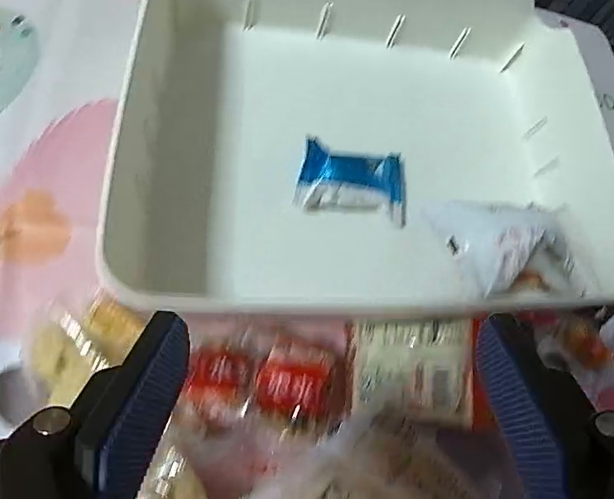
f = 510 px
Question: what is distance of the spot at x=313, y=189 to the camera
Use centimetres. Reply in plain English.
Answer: About 32.4 centimeters.

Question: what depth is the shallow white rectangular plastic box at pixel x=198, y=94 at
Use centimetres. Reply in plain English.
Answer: Somewhere near 35.1 centimeters.

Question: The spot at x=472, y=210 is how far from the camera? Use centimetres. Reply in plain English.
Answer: It's about 32.9 centimeters away.

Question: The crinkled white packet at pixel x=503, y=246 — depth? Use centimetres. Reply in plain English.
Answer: Somewhere near 29.8 centimeters.

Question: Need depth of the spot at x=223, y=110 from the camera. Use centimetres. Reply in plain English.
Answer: It's roughly 35.2 centimeters from the lens.

